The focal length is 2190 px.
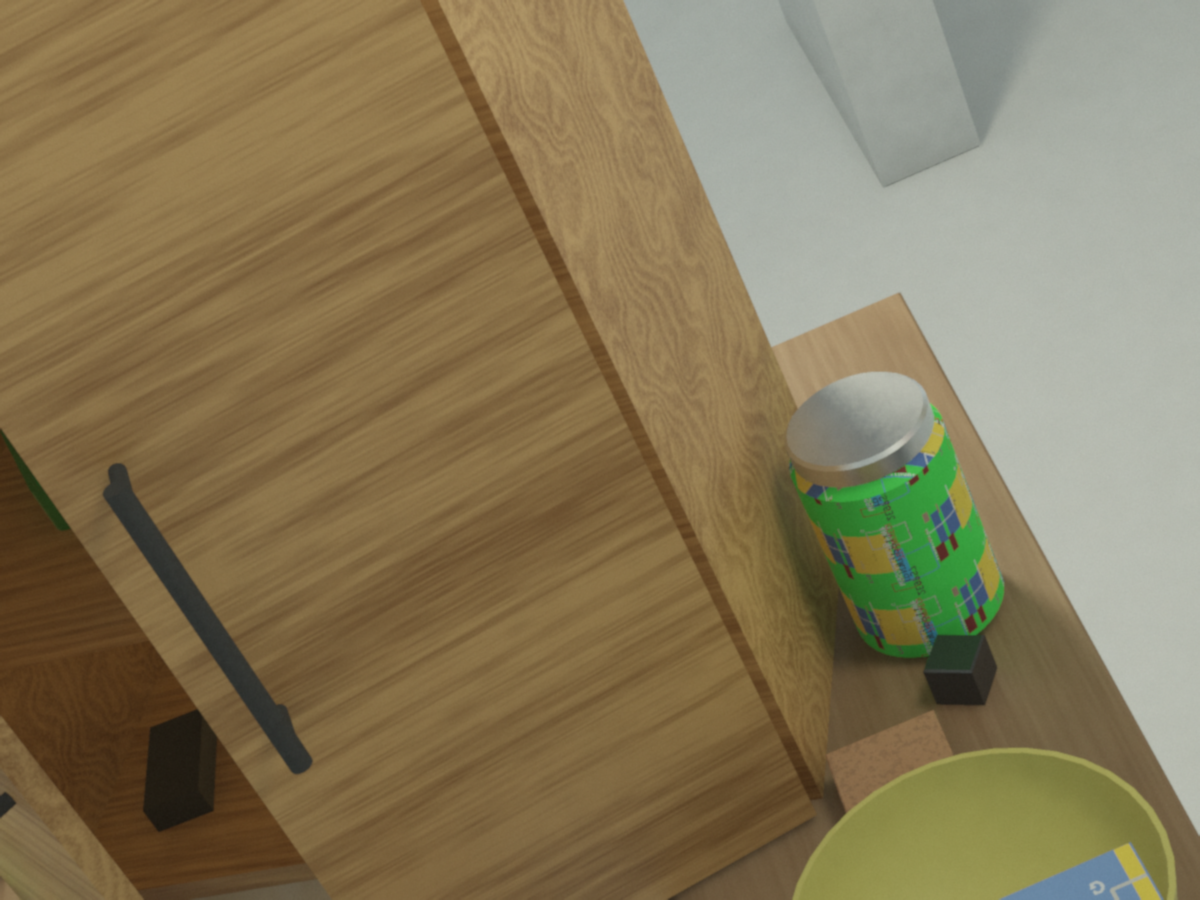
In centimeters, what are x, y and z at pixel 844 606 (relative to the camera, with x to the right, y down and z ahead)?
(13.9, 8.9, 124.0)

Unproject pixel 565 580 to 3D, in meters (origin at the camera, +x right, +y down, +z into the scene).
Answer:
(-0.016, 0.060, 1.002)

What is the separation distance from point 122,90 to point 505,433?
22.8cm

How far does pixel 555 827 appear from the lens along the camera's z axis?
1.070 metres

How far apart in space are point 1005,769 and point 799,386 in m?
0.431

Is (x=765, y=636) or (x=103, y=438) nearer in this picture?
(x=103, y=438)

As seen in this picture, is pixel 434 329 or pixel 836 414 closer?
pixel 434 329

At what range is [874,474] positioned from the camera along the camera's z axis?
110.5cm

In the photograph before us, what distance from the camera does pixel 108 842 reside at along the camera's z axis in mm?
1308

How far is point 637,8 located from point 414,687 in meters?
3.359

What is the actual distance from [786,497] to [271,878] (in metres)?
0.364

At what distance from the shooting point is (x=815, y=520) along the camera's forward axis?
3.757ft

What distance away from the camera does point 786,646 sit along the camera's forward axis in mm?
1129

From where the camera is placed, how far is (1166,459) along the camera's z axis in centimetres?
266.2

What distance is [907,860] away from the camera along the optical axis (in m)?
1.050

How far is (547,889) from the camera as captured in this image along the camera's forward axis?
108.8 cm

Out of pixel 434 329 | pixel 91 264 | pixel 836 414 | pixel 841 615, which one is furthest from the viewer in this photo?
pixel 841 615
